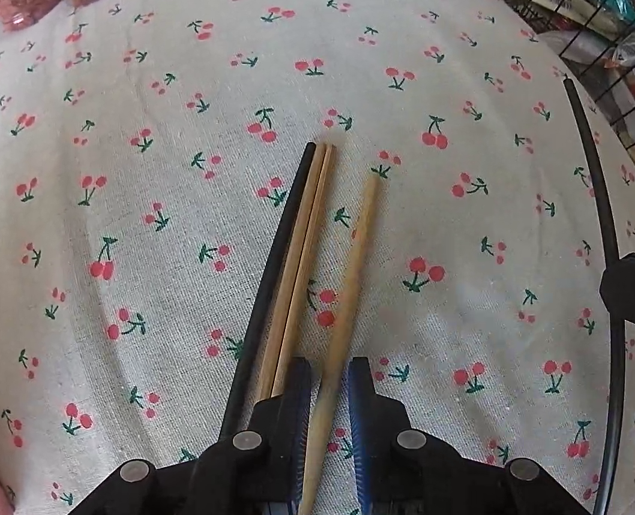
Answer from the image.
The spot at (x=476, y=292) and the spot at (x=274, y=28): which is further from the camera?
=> the spot at (x=274, y=28)
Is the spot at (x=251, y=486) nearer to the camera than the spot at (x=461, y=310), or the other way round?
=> the spot at (x=251, y=486)
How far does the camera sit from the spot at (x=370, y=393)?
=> 0.097 metres
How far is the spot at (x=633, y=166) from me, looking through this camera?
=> 0.162 metres
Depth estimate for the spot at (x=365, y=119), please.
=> 0.154 metres
